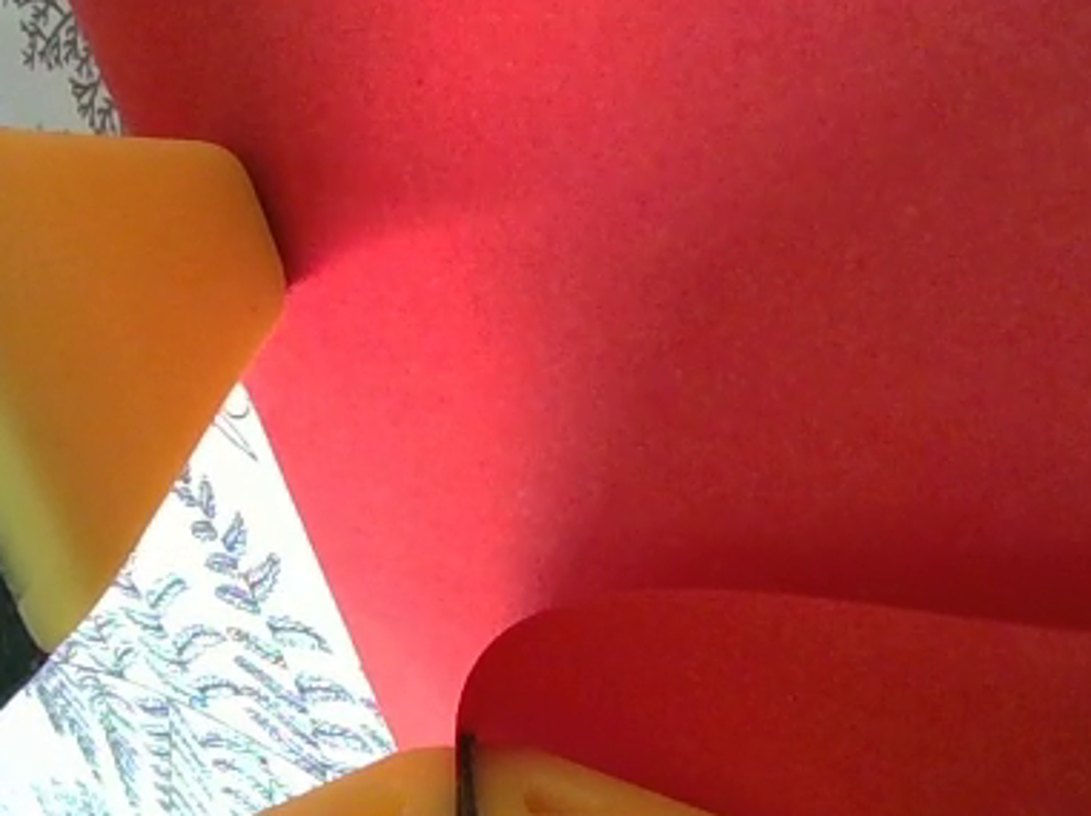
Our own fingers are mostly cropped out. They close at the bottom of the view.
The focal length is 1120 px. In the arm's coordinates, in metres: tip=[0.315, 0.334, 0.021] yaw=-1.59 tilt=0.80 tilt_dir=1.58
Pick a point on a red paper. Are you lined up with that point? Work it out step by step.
Red paper: at (791, 113)
Going straight down, the gripper lands at: (532, 742)
Gap right in the image: about 0.018 m
Gap up in the image: about 0.058 m
Image right, in the arm's axes = (cos(yaw), sin(yaw)) = (cos(-1.59), sin(-1.59)) = (-0.019, -1.000)
Image up, in the arm's axes = (-sin(yaw), cos(yaw)) = (1.000, -0.019)
Move = gap right * image right + gap up * image up = 0.018 * (-0.019, -1.000) + 0.058 * (1.000, -0.019) = (0.058, -0.019) m
New position = tip + move = (0.315, 0.334) + (0.058, -0.019) = (0.373, 0.315) m
Length of the move = sqrt(0.058^2 + (-0.019)^2) = 0.061 m
Lined up (within 0.02 m)? 0.061 >= 0.02, so no
